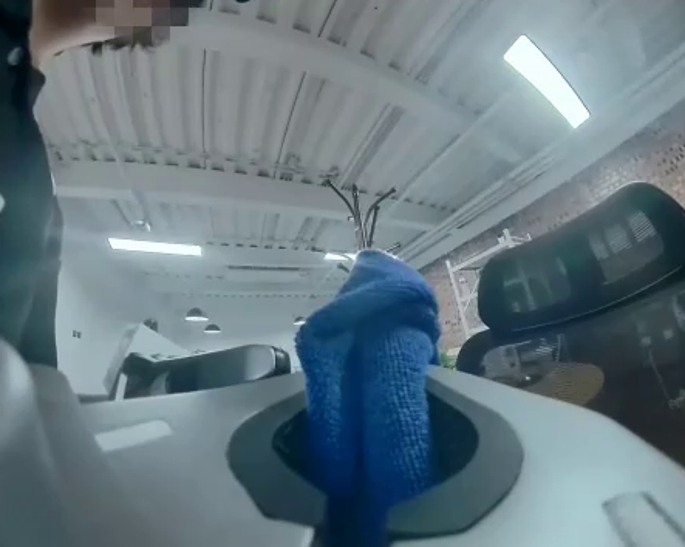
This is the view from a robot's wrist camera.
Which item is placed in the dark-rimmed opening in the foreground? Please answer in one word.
Cloth
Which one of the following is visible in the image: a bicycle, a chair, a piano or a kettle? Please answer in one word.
Chair
Compute the depth of the point at (330,455) in camera coordinates. No need to be exact. Don't use digits.
Eight centimetres
Which of the point at (586,198) or the bunched cloth seen at (370,349) is the shorter distance from the camera?
The bunched cloth seen at (370,349)
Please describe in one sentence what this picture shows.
A rolled blue cloth stands upright in a dark-rimmed opening in a pale surface, with a black mesh chair, a partly visible person and a white ceiling with bright lights around it.
